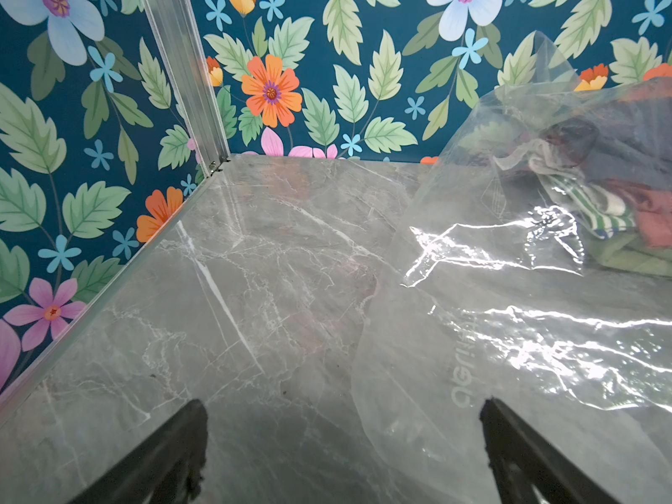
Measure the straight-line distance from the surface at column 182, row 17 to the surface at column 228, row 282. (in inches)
Approximately 13.5 inches.
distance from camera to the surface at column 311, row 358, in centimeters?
It's roughly 20.1 centimeters from the lens.
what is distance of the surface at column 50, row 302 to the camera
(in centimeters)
I'd say 27.4 centimeters.
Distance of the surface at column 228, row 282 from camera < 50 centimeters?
Yes.
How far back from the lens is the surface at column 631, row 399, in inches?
About 6.5 inches from the camera.
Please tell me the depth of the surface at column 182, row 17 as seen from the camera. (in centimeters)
It's roughly 37.1 centimeters from the lens.
